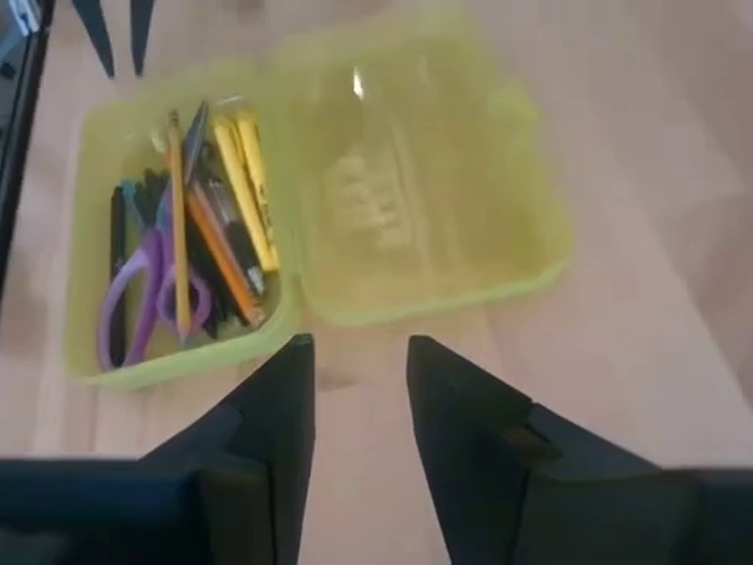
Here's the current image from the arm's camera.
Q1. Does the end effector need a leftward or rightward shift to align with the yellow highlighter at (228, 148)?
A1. Left

